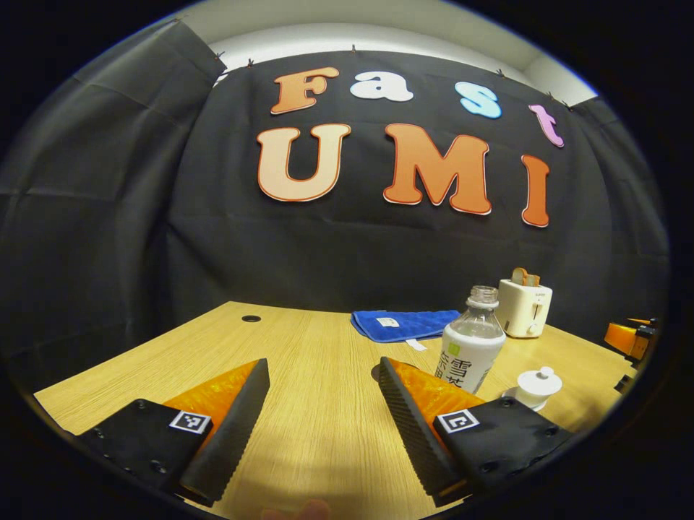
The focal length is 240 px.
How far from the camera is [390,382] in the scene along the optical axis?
0.12m

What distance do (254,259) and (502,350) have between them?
0.77 metres

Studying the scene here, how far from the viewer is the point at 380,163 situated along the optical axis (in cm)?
65.0

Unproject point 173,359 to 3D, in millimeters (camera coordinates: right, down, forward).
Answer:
(-309, 206, 295)

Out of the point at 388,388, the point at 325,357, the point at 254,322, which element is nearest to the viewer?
the point at 388,388

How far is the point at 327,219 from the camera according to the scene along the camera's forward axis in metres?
0.67

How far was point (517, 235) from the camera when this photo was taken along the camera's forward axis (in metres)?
0.67

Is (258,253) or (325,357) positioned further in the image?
(258,253)

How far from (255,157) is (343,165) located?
0.980 feet

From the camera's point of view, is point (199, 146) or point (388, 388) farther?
point (199, 146)

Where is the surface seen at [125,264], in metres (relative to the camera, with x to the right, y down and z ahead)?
(-0.730, 0.012, 0.503)

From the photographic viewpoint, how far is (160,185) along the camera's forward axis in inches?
22.94

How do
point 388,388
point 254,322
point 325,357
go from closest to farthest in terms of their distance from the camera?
1. point 388,388
2. point 325,357
3. point 254,322

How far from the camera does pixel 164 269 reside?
26.37 inches

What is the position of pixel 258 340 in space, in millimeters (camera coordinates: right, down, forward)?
(-193, 204, 457)

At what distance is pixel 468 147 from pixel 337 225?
1.872 ft

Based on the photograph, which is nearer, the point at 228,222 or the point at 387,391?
the point at 387,391

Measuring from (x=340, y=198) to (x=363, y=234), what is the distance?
13.7cm

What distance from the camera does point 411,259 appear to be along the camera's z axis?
0.67 metres

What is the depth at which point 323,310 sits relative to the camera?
69.6 cm

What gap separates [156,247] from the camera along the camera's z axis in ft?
2.10

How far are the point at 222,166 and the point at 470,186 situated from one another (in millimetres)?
842

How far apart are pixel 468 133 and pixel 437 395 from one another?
90.3 centimetres
